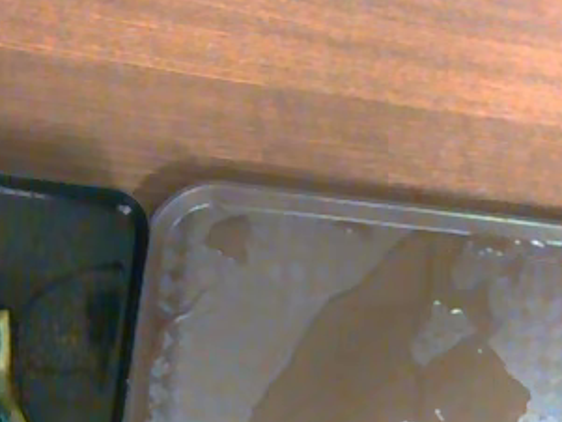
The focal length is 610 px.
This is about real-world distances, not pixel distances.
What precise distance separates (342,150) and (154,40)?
5.98 inches

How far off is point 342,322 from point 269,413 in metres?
0.081

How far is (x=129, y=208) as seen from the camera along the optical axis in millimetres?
395

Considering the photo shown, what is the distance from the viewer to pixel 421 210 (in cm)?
44.4

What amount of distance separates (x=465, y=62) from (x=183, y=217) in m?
0.243

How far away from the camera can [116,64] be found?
413 mm

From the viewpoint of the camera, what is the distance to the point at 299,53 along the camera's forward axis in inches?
17.34

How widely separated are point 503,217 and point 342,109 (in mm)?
146

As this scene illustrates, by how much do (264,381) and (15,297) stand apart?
0.172 m

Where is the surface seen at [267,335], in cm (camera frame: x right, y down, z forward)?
(-0.9, 8.6, 41.5)

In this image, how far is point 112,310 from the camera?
1.298 feet

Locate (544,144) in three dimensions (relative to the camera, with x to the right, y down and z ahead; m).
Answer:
(0.204, -0.051, 0.474)

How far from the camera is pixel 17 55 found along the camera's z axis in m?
0.401

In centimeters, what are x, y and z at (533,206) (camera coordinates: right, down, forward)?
(19.3, -0.3, 46.7)

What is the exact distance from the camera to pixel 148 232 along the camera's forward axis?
0.401 meters

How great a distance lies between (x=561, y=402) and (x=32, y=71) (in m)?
0.449

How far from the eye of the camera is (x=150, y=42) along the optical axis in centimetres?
42.0

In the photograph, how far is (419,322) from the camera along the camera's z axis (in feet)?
1.438
